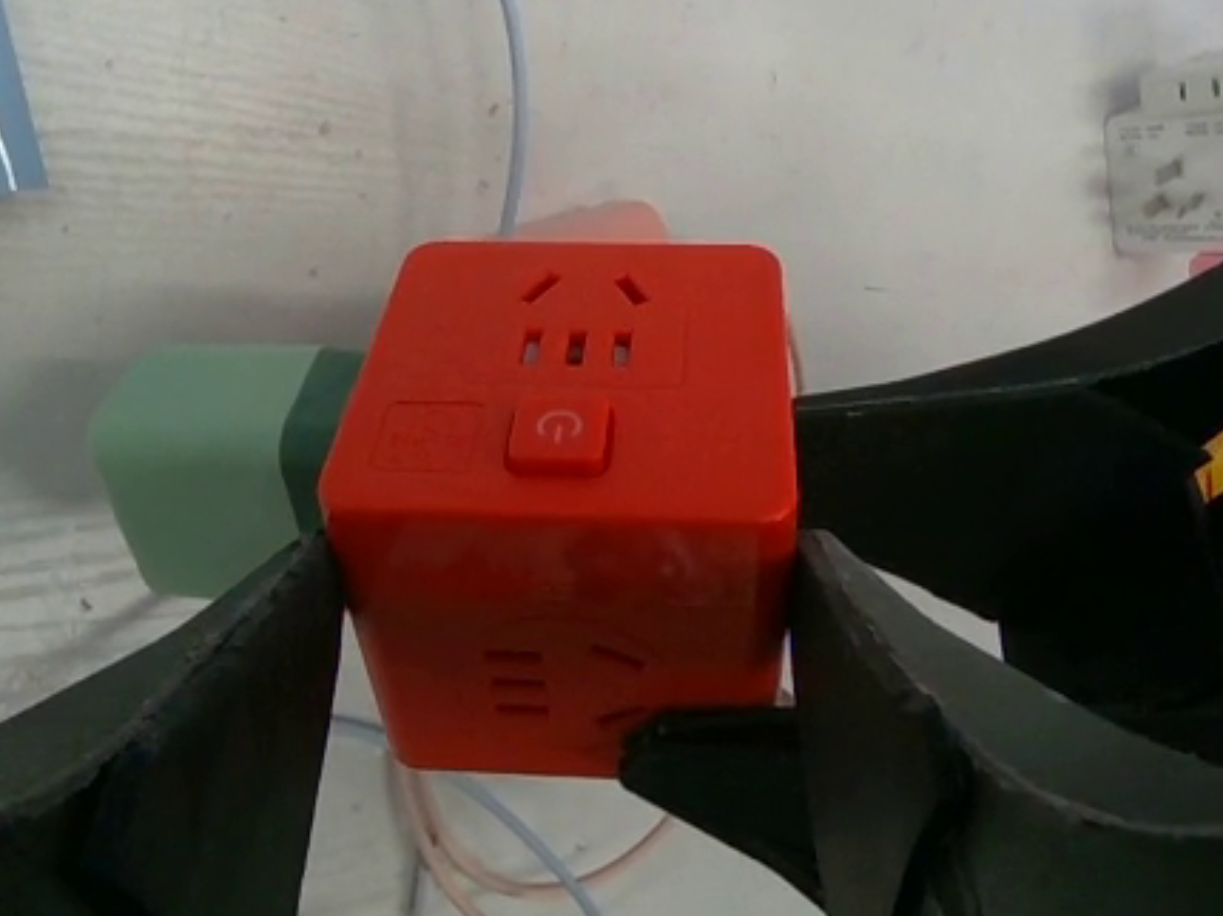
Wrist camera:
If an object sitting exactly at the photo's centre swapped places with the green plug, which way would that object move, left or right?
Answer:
left
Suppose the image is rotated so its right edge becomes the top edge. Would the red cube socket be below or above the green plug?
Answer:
above
